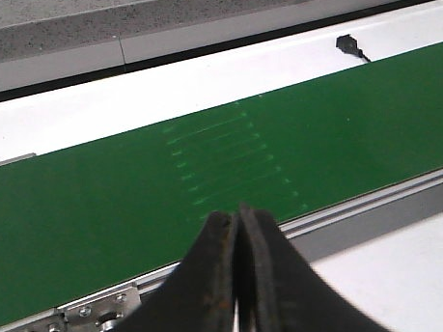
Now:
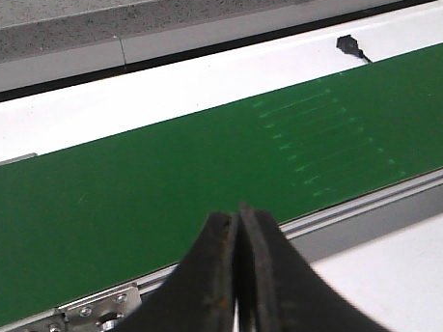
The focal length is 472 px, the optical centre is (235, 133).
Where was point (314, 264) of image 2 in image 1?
[313, 264]
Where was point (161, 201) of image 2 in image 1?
[160, 201]
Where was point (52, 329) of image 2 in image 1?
[51, 329]
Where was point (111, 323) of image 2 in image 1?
[111, 323]
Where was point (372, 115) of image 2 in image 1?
[370, 115]
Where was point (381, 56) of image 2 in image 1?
[380, 55]
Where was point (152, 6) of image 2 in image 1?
[152, 6]
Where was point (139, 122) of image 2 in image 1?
[138, 122]
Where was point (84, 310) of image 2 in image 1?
[83, 310]
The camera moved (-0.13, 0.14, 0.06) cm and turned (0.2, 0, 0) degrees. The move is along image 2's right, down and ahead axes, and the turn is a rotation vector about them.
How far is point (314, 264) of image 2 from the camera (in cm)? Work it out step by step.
Match in image 1: (313, 264)
Lens distortion: small
Without the rotation = (313, 264) rotated by (-0.2, 0, 0) degrees = (313, 266)
Shift in y = 266 - 264 = 2 px, too small to triangulate
Depth by eye ≈ 41.0 cm
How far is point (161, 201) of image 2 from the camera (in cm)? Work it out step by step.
Match in image 1: (160, 201)
Lens distortion: small
Without the rotation = (160, 201) rotated by (-0.2, 0, 0) degrees = (160, 203)
Shift in y = 203 - 201 = 2 px, too small to triangulate
Depth by eye ≈ 37.9 cm
